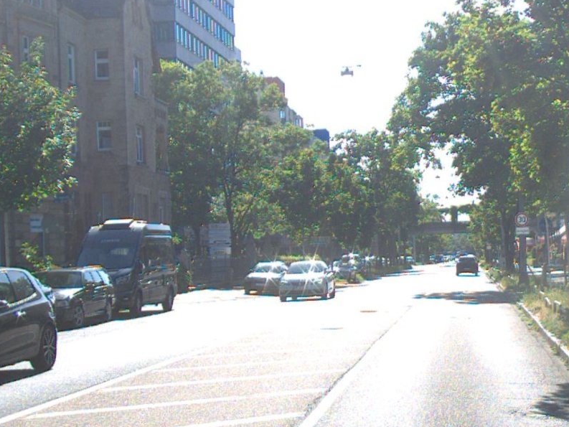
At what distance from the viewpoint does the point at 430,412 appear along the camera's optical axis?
11.5 meters

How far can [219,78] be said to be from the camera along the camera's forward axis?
81309 millimetres

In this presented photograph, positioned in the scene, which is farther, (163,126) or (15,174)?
(163,126)

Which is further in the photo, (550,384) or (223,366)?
(223,366)

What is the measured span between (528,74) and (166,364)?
7.64m

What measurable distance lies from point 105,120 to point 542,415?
172ft

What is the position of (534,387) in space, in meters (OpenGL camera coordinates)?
(3.00, -2.00, -13.65)

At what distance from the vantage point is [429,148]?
56903 millimetres

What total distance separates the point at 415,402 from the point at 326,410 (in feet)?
3.76

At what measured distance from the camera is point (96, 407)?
12.4 meters

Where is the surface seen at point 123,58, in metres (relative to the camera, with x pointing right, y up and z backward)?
(-8.21, 7.65, -61.99)

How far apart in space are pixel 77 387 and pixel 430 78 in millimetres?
40081

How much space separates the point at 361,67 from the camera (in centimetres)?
4456

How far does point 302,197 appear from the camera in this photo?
66.3m

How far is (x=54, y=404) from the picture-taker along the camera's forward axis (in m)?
12.9

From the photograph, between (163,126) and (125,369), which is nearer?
(125,369)

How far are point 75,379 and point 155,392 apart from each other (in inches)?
95.9

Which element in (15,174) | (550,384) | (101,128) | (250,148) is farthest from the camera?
(250,148)

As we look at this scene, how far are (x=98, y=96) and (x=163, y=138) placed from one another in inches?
312

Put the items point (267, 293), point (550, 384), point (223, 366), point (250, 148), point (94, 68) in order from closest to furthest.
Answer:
point (550, 384)
point (223, 366)
point (267, 293)
point (94, 68)
point (250, 148)

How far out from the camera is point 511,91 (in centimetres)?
2019

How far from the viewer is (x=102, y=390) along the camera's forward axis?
14.1 meters

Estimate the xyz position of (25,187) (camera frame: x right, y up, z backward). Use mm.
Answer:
(-7045, 666, -33100)
